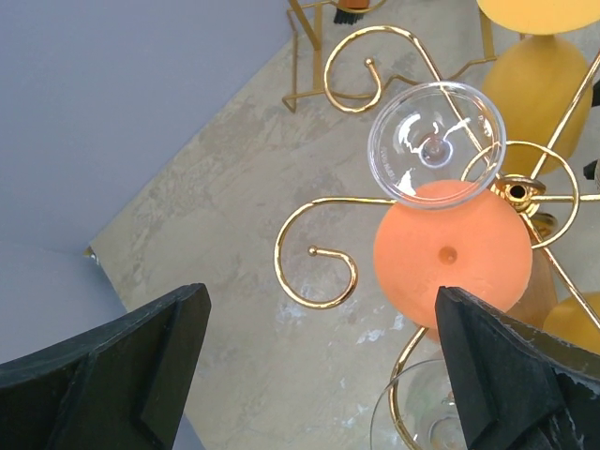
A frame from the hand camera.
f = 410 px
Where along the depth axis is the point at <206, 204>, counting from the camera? 66.5 cm or so.
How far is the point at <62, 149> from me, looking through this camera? 59.7 cm from the camera.
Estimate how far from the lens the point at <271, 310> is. It's roughly 58.2 cm from the lens.
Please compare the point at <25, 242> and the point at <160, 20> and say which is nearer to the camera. The point at <160, 20> is closest.
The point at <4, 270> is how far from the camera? It's 60.9 cm away.
